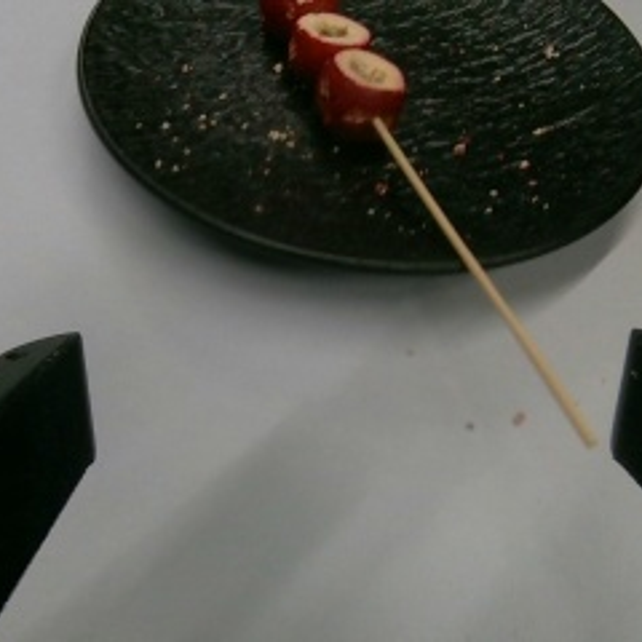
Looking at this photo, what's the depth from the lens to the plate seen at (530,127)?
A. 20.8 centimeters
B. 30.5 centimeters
A
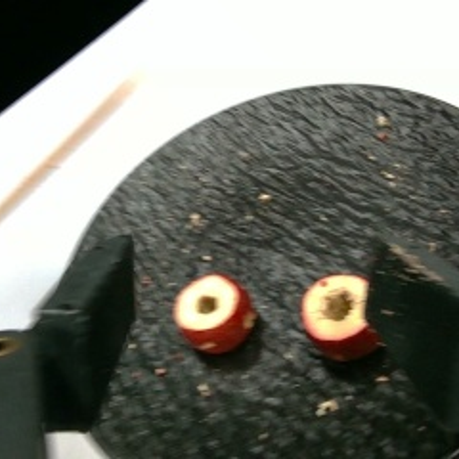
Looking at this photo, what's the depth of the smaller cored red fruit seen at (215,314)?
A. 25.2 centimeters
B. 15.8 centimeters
B
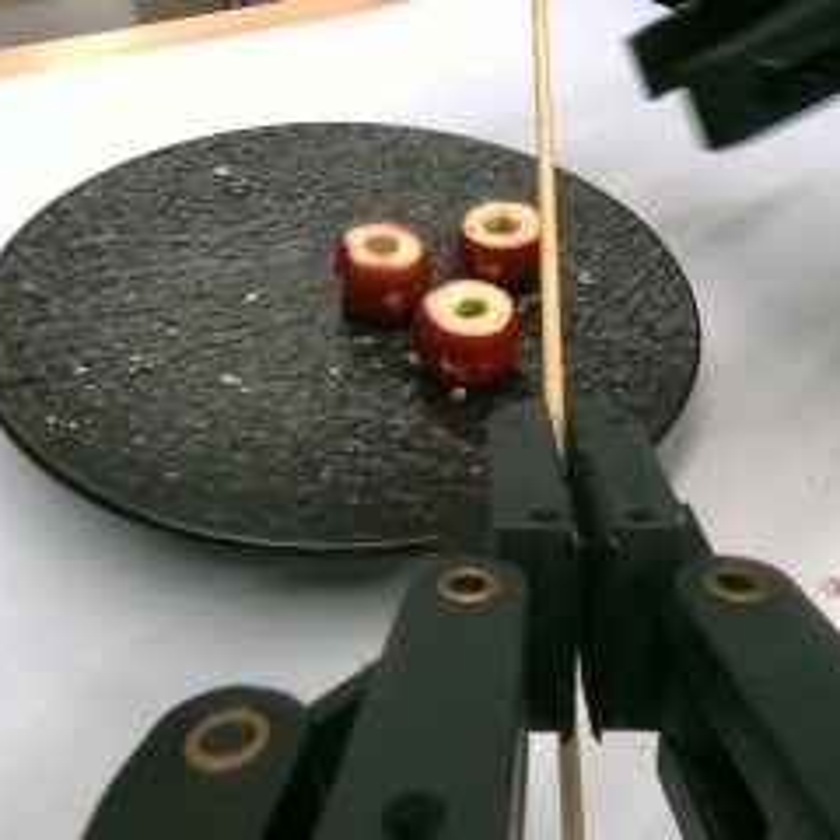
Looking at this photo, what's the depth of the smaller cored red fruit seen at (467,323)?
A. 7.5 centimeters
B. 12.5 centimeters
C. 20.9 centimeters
C
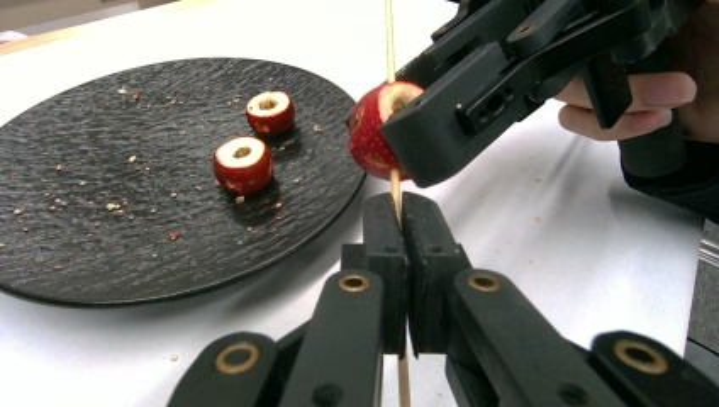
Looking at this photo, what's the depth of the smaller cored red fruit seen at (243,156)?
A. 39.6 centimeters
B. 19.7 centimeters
B
